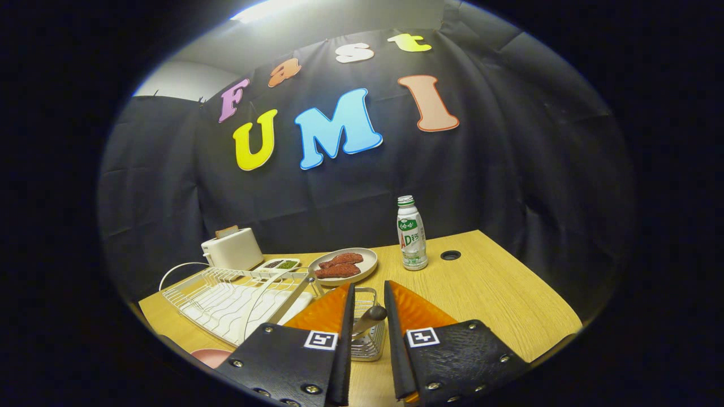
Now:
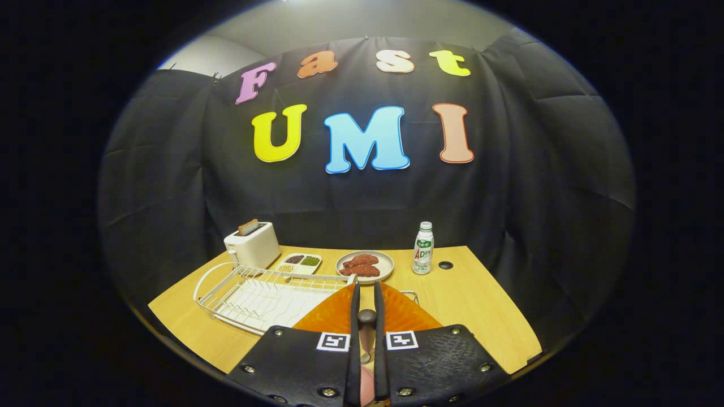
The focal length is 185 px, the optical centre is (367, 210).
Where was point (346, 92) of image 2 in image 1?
[312, 90]
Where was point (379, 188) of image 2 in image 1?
[357, 175]
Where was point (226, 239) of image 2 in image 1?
[203, 244]
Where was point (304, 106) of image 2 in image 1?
[275, 110]
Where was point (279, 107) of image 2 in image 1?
[254, 117]
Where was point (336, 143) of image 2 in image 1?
[307, 138]
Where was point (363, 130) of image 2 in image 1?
[330, 118]
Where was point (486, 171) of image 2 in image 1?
[480, 139]
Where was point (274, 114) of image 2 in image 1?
[250, 124]
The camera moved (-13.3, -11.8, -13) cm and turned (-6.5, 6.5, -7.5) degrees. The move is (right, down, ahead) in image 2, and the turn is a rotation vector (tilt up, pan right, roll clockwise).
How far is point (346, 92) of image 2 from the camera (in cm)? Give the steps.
Match in image 1: (312, 90)
Lens distortion: too large to triangulate
Depth by eye ≈ 65.7 cm
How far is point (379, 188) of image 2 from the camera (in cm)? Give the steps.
Match in image 1: (357, 175)
Lens distortion: small
With the camera's turn undone = (357, 175) rotated by (6.5, -6.5, 7.5) degrees = (341, 150)
Parallax in x = 341 − 379 = -38 px
Pixels from centre = 341 − 367 = -26 px
Depth = (focal length × move right − pixels from centre × move ahead) / parallax = (185 × (-13.3) − (-26) × (-13)) / (-38) = (-2460.5 − 338) / (-38) = -2798.5 / (-38) = 73.6 cm
